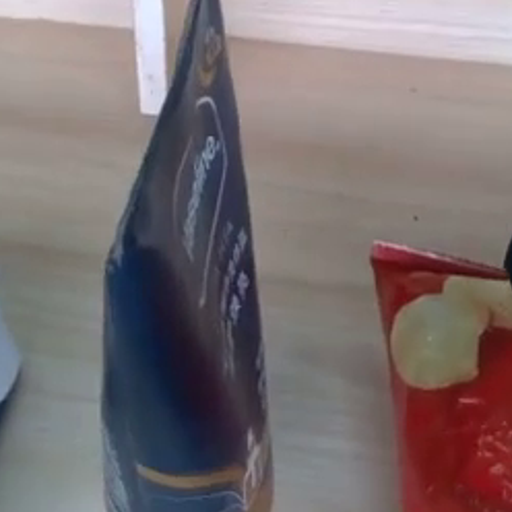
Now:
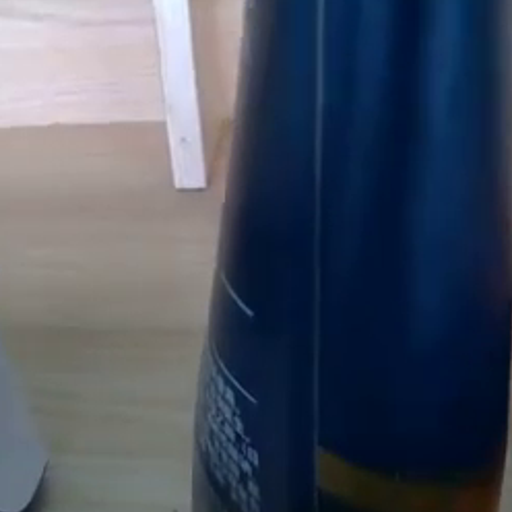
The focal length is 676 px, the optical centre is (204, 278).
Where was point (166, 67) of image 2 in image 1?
[136, 13]
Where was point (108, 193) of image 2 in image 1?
[81, 109]
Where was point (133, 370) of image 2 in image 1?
[88, 289]
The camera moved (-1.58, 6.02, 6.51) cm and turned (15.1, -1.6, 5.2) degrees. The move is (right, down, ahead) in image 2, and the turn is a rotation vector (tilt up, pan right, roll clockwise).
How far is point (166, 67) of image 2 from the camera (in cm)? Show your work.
In image 1: (136, 13)
Lens distortion: small
Corrected for the turn = (136, 13) rotated by (-15.1, 1.6, -5.2) degrees = (144, 209)
Shift in y = 209 - 67 = 142 px
Pixels from centre = 209 - 278 = -69 px
Depth = (focal length * move down - pixels from centre * move ahead) / shift = (676 * 6.02 - (-69) * 6.51) / 142 = (4069.52 - (-449.19)) / 142 = 4518.71 / 142 = 31.8 cm
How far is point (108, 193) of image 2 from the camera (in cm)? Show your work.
In image 1: (81, 109)
Lens distortion: small
Corrected for the turn = (81, 109) rotated by (-15.1, 1.6, -5.2) degrees = (97, 301)
Shift in y = 301 - 193 = 108 px
Pixels from centre = 301 - 278 = 23 px
Depth = (focal length * move down - pixels from centre * move ahead) / shift = (676 * 6.02 - 23 * 6.51) / 108 = (4069.52 - 149.73) / 108 = 3919.79 / 108 = 36.3 cm
